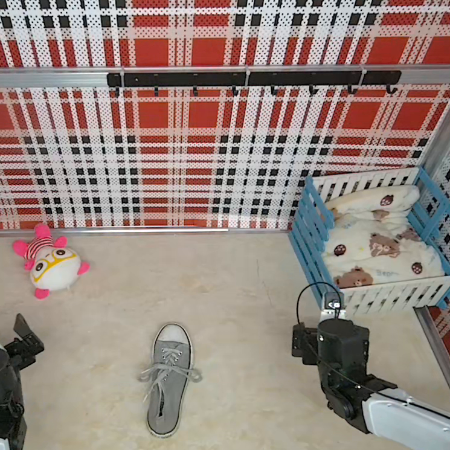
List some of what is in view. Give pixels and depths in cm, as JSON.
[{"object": "white printed cloth bundle", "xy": [371, 239], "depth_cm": 105.9}, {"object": "white pink plush toy", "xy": [51, 264], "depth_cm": 106.4}]
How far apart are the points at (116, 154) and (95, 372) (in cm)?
53.4
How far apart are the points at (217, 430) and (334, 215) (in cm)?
59.5
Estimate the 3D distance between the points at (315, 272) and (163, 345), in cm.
41.9
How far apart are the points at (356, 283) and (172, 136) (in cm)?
55.0
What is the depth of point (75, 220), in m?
1.279
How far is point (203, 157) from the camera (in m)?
1.114
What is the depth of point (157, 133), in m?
1.059
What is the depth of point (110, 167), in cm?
114.6
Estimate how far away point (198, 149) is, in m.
1.094
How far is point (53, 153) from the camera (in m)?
1.104
